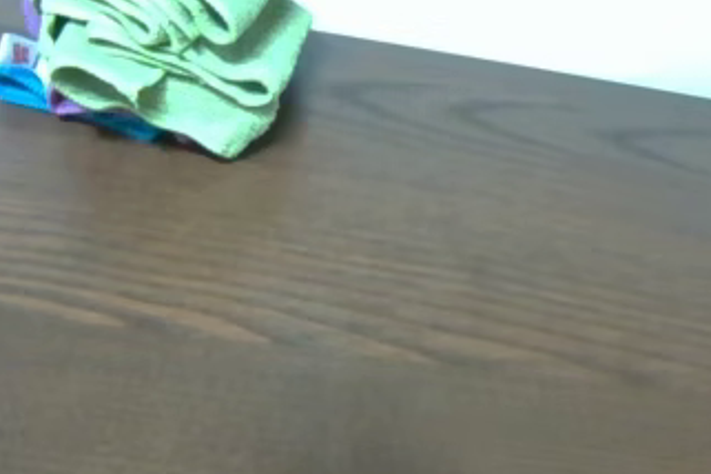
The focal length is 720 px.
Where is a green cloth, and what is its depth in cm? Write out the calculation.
Location: (176, 29)
Endpoints: (43, 50), (297, 50)
Apparent size = 297 - 43 = 254 px
True size ~ 13.8 cm
Distance from the camera = focal length * true size / apparent size = 720 * 13.8 / 254 = 39.1 cm
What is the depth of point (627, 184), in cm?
47.7
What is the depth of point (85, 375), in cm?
28.5
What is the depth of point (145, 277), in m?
0.332
